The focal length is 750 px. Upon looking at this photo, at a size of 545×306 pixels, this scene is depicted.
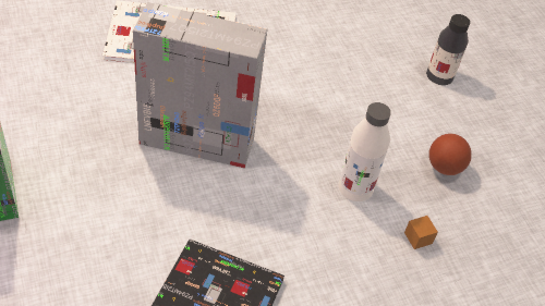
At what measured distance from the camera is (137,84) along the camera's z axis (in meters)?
0.976

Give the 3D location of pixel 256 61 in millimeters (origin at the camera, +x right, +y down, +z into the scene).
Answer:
(-19, -110, 901)

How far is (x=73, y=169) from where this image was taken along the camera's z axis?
1029 millimetres

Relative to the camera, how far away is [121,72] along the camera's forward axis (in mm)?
1156

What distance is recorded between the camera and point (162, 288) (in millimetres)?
912

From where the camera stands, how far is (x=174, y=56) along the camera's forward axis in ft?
3.029

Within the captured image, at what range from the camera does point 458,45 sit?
1.147 meters

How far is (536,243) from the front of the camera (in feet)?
3.365

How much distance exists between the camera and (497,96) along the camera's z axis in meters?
1.207

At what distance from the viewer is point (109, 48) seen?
1.174 meters

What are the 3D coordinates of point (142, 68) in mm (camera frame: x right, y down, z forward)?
(-164, -107, 951)

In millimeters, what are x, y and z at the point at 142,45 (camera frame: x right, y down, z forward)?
(-159, -132, 921)
